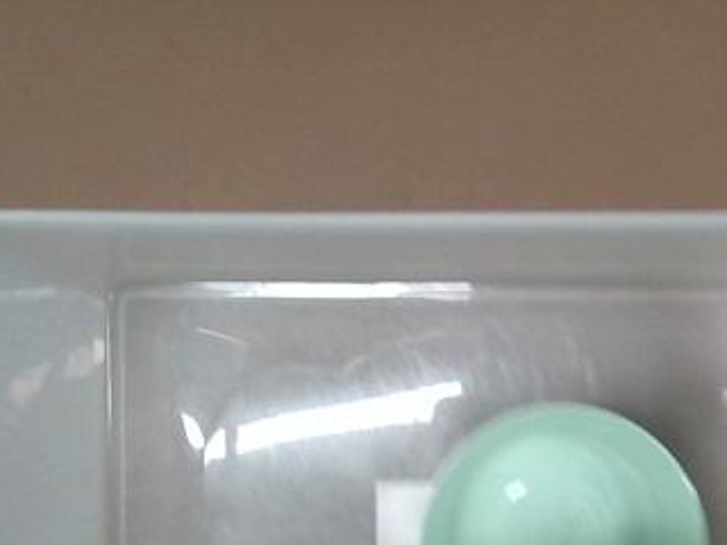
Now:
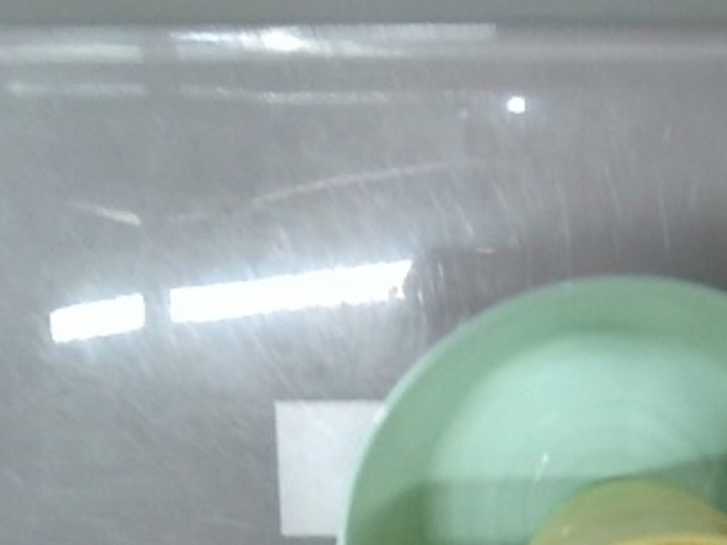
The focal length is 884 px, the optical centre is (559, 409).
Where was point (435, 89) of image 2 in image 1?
[468, 313]
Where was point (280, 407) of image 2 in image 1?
[378, 484]
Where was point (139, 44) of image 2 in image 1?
[308, 289]
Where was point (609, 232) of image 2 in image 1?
[561, 388]
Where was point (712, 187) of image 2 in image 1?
[616, 363]
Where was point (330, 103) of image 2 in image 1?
[412, 320]
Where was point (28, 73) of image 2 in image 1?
[249, 304]
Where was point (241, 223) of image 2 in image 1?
[361, 383]
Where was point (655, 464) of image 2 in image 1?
[588, 514]
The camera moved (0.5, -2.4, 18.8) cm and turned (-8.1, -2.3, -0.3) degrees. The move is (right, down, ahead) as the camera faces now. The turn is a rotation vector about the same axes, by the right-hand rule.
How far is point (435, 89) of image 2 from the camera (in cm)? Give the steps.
Same point in image 1: (468, 313)
Lens distortion: small
With the camera's turn undone = (468, 313) rotated by (8.1, 2.3, 0.3) degrees = (503, 184)
Disparity in y = 184 - 89 = 95 px
Pixels from centre = 184 - 409 = -225 px
Depth = (focal length · move down - pixels from centre · move ahead) / disparity = (884 · (-2.4) - (-225) · 18.8) / 95 = (-2121.6 - (-4230)) / 95 = 2108.4 / 95 = 22.2 cm
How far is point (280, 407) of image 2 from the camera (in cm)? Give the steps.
Same point in image 1: (378, 484)
Lens distortion: small
With the camera's turn undone = (378, 484) rotated by (8.1, 2.3, 0.3) degrees = (415, 358)
Disparity in x = 415 - 280 = 135 px
Pixels from centre = 415 - 559 = -144 px
Depth = (focal length · move right - pixels from centre · move ahead) / disparity = (884 · 0.5 - (-144) · 18.8) / 135 = (442 - (-2707.2)) / 135 = 3149.2 / 135 = 23.3 cm
